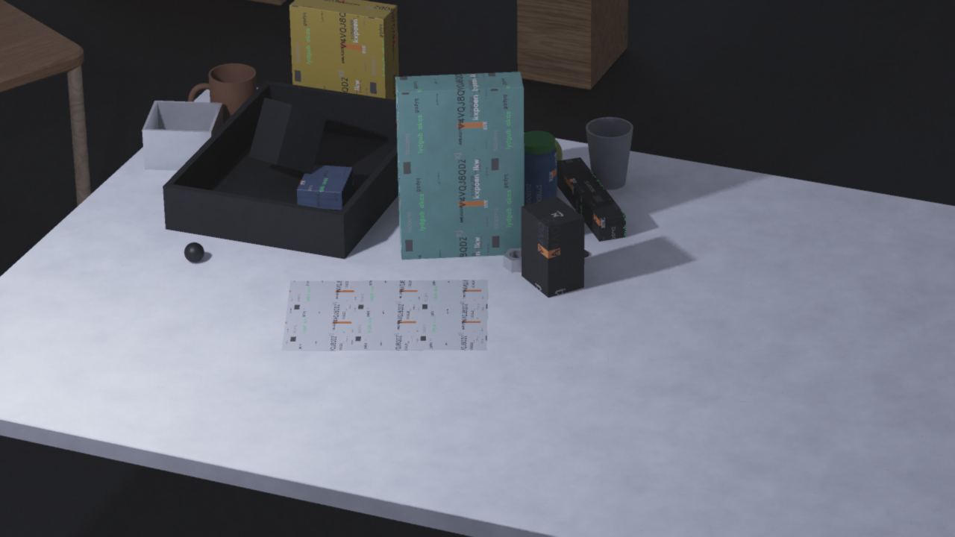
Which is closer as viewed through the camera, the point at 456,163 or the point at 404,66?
the point at 456,163

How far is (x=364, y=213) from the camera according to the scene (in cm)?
517.5

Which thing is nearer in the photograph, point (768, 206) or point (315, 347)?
point (315, 347)

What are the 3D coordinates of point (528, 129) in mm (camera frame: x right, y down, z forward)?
(108, -294, 7132)

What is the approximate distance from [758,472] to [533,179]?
2.499 feet

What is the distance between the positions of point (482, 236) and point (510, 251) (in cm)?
5.1

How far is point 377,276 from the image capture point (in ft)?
16.66

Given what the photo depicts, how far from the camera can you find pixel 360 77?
5.49m

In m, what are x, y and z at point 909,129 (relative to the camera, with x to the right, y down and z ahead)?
(0.912, -0.294, 7.111)

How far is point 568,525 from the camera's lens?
4.47 meters

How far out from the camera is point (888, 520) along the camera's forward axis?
175.88 inches

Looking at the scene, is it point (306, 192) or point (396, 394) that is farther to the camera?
point (306, 192)

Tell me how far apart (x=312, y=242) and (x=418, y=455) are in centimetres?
61.1

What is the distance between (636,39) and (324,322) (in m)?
2.70

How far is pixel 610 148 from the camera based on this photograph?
17.294 feet

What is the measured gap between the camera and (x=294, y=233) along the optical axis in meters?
5.14

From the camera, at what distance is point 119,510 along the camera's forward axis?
584.0 cm
